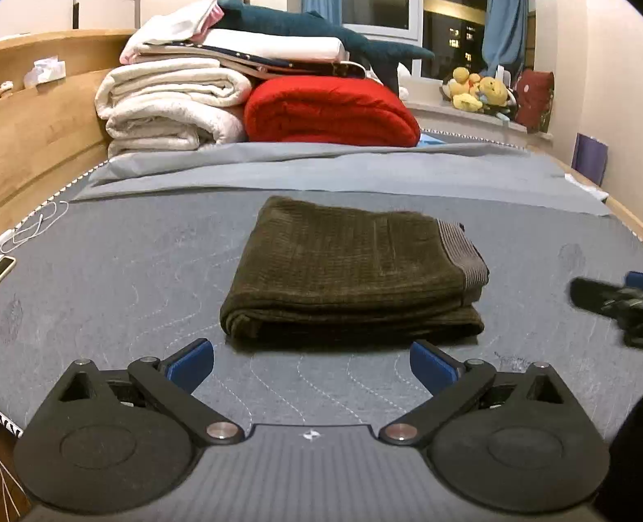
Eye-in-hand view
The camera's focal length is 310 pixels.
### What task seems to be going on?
A brown garment is being folded on a bed.

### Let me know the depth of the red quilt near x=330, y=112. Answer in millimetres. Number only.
867

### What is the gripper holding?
nothing

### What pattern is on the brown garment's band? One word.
striped

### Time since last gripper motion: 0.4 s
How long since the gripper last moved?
0.4 s

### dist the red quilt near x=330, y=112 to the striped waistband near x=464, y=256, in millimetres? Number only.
707

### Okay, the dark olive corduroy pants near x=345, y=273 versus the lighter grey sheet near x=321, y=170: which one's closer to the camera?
dark olive corduroy pants

